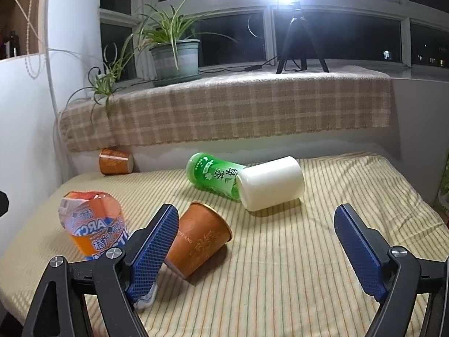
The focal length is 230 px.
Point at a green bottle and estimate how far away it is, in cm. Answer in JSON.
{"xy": [209, 173], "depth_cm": 39.4}
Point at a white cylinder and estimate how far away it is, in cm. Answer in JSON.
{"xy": [272, 183], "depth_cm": 33.7}
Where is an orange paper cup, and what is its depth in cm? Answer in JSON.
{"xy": [113, 161], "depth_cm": 48.8}
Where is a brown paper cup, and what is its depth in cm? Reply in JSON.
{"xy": [203, 231], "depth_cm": 24.4}
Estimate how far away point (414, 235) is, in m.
0.24
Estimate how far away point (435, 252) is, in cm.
20.7
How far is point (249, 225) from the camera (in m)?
0.33
